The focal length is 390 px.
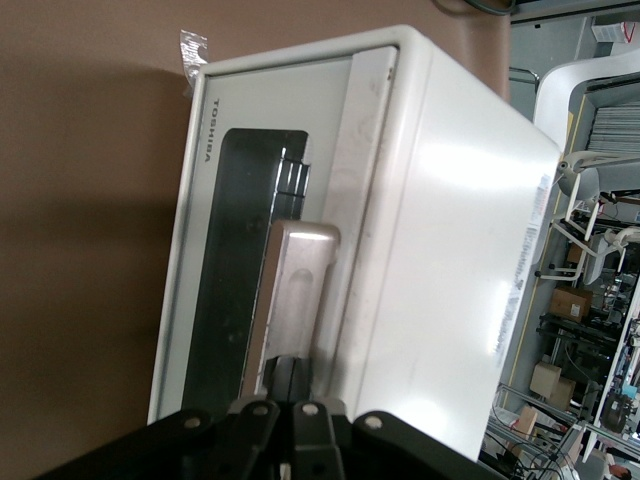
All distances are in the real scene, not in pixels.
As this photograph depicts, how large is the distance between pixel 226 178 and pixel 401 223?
0.403 ft

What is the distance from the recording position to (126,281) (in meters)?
0.291

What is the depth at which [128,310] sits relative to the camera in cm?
29.7

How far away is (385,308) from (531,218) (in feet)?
0.543

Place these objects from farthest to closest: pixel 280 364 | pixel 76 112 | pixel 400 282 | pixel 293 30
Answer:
pixel 293 30, pixel 76 112, pixel 400 282, pixel 280 364

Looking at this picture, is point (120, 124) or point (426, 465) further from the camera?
point (120, 124)

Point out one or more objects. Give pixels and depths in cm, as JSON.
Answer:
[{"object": "oven door", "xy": [251, 271], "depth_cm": 21.1}]

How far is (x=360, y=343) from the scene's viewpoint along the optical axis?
16.0 centimetres

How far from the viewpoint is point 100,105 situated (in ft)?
0.839

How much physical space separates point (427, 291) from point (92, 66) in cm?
25.2

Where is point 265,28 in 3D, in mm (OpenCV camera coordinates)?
(-51, -182, 329)

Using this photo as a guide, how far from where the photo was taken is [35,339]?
0.257m

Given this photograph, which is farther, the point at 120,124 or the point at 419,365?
the point at 120,124

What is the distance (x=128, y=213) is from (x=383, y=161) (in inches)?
8.40

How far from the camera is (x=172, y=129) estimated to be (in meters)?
0.292

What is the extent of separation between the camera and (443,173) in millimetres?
174

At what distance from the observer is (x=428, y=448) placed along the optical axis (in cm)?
9.1

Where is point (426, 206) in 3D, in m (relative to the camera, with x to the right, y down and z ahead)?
(0.045, -0.015, 0.171)
